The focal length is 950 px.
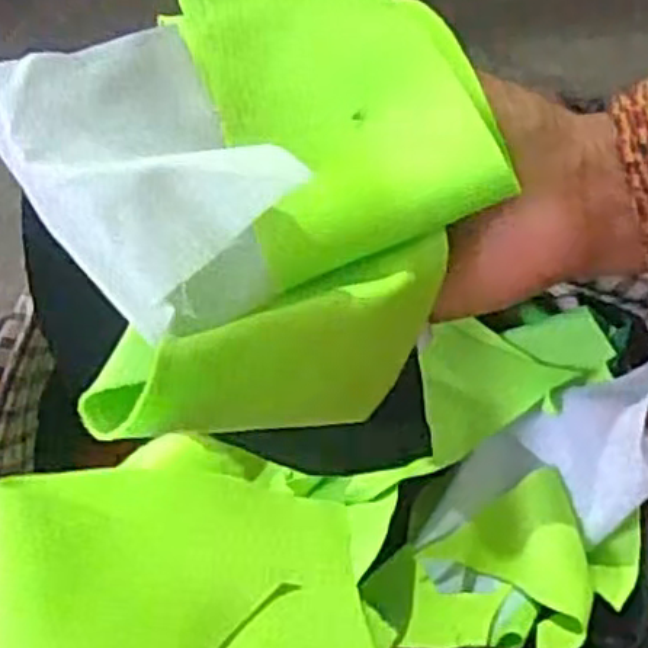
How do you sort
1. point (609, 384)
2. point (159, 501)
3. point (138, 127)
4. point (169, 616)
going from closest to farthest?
1. point (169, 616)
2. point (159, 501)
3. point (138, 127)
4. point (609, 384)

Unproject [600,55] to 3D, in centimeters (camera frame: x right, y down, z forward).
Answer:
(24.5, -23.7, 82.3)

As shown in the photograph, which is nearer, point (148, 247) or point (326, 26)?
point (148, 247)

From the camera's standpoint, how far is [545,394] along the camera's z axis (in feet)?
2.097

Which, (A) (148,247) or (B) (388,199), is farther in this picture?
(B) (388,199)

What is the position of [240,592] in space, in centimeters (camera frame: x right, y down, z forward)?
(-2.1, 6.8, 24.6)

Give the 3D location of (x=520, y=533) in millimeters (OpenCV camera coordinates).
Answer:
(129, 137, 629)

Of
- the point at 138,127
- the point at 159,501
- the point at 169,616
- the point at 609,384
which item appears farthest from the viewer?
the point at 609,384

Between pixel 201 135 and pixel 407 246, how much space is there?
78 millimetres

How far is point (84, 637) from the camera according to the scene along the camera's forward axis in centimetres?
21.3

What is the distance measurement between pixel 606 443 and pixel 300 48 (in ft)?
1.166

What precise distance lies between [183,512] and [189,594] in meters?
0.025

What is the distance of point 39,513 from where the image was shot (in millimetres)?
222

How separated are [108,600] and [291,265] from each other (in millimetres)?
133

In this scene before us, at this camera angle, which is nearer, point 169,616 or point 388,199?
point 169,616

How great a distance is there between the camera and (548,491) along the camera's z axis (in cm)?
63.2

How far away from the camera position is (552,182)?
0.309 m

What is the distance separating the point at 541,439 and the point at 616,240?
13.80 inches

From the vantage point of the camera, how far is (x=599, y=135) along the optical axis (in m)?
0.313

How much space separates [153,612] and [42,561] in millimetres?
28

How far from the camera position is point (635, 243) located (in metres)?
0.319

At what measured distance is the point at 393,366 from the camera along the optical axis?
0.328m

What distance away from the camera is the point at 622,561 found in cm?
59.3
